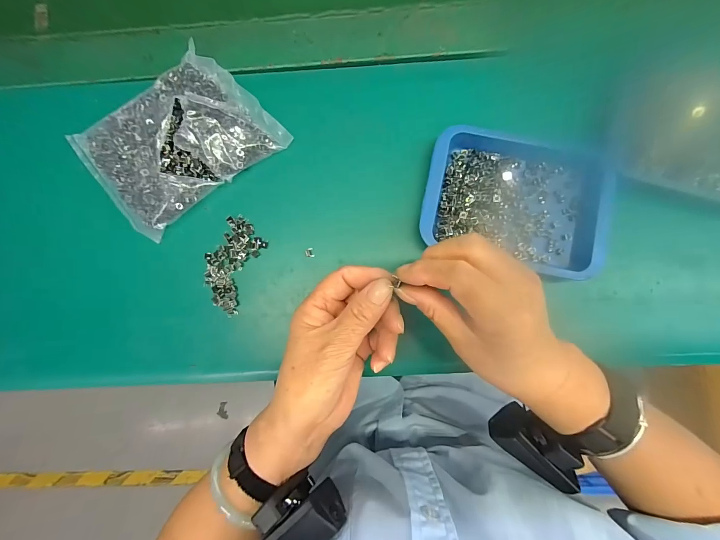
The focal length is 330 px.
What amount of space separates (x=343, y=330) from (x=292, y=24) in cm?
31.5

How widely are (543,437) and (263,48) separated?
0.42 metres

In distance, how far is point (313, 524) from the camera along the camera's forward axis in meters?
0.21

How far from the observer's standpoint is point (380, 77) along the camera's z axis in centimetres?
33.6

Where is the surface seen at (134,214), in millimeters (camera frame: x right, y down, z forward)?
(-214, -53, 309)

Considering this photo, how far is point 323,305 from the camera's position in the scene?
228mm

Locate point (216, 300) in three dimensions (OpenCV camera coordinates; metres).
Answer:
(-0.135, 0.029, 0.305)

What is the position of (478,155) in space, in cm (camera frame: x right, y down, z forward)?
(11.1, -10.8, 30.7)

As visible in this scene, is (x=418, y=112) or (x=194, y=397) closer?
(x=418, y=112)

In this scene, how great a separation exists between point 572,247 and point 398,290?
0.629 ft

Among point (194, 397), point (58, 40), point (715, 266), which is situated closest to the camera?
point (715, 266)

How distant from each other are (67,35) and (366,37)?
0.33 meters

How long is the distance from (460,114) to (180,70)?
0.926 feet

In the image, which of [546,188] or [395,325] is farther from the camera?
[546,188]

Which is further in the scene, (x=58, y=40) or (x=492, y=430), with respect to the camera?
(x=58, y=40)

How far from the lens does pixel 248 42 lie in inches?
12.98

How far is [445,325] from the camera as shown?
208 mm

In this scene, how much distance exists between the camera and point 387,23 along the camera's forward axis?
0.32 metres

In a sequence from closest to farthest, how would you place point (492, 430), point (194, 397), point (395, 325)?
1. point (395, 325)
2. point (492, 430)
3. point (194, 397)

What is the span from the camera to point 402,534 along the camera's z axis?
19.4 centimetres

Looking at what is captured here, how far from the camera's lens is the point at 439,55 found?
32.1 cm

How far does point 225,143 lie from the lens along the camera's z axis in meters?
0.30

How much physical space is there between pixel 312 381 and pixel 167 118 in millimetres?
268
